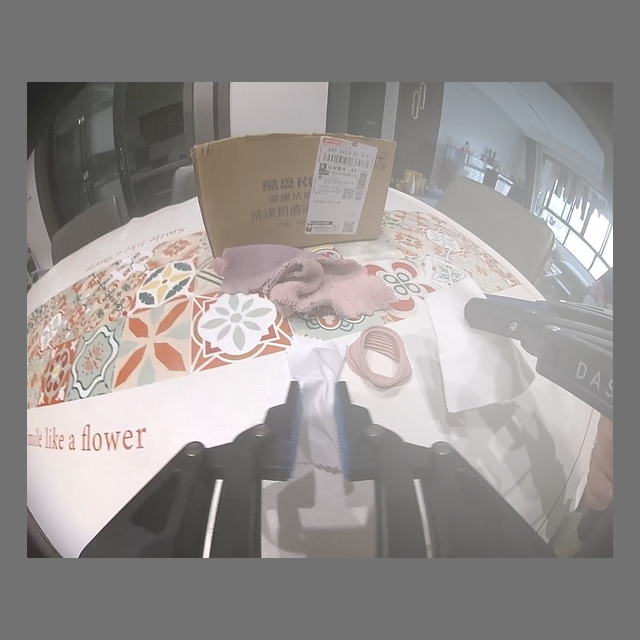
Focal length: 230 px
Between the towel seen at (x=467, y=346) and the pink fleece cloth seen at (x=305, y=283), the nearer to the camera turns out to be the towel.
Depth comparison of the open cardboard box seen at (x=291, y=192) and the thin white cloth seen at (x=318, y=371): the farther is the open cardboard box.
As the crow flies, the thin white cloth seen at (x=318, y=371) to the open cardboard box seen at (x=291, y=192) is 18.9 centimetres.
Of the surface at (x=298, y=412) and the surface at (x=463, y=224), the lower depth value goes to the surface at (x=298, y=412).
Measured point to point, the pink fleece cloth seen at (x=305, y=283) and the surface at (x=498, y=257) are 41.6 centimetres apart.
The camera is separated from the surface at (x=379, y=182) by 23.1 centimetres.
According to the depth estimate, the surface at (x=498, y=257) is 33.0 centimetres from the camera.
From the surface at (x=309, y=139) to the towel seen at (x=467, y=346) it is 23.2 centimetres.
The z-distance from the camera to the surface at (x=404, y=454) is 6.4 centimetres.
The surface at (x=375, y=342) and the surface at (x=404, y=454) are 11.6 centimetres apart.
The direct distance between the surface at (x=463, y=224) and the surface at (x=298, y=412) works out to 61.4 centimetres.
